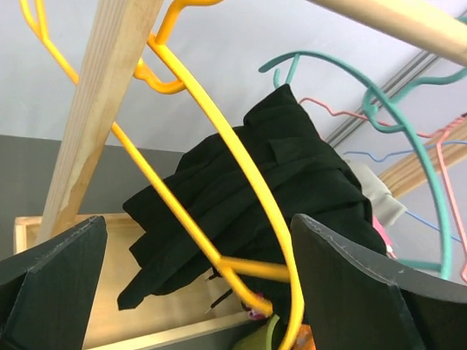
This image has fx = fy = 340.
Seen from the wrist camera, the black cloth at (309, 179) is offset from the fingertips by 12 centimeters right.
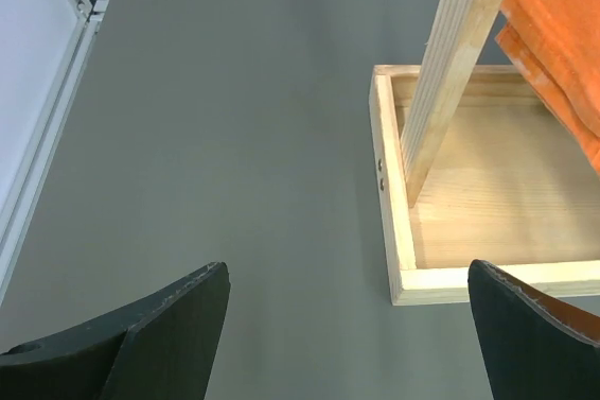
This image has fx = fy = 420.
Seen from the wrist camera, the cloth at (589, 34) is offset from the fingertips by 14 centimeters right.
